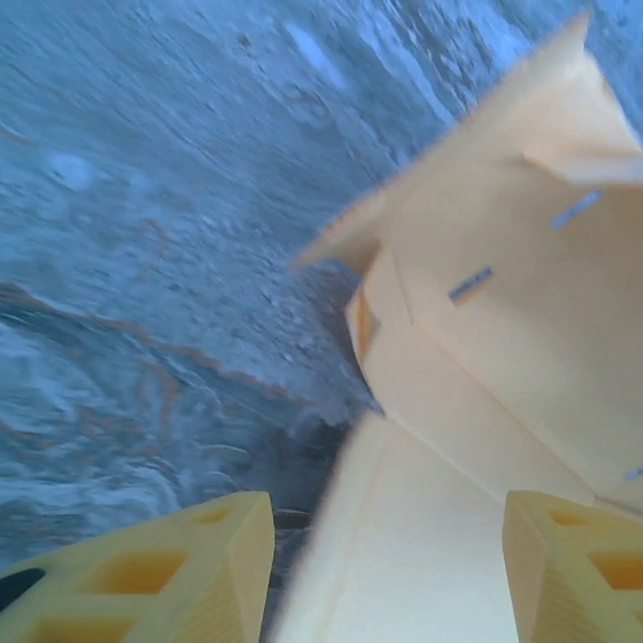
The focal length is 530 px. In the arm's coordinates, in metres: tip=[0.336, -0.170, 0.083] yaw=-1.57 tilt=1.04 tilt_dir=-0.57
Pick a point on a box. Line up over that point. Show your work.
Box: pixel (575, 308)
Going straight down, the gripper lands at: (215, 521)
Error right in the picture ≈ 0.114 m
Error up in the picture ≈ 0.078 m
Picture right, in the arm's axes = (cos(yaw), sin(yaw)) = (cos(-1.57), sin(-1.57)) = (0.001, -1.000)
Picture up, in the arm's axes = (-sin(yaw), cos(yaw)) = (1.000, 0.001)
Move = error right * picture right + error up * picture up = 0.114 * (0.001, -1.000) + 0.078 * (1.000, 0.001) = (0.078, -0.114) m
Goal = tip + move = (0.336, -0.170) + (0.078, -0.114) = (0.414, -0.284) m
Distance to move = sqrt(0.078^2 + (-0.114)^2) = 0.138 m
Already lined up (within 0.02 m)? 0.138 >= 0.02, so no
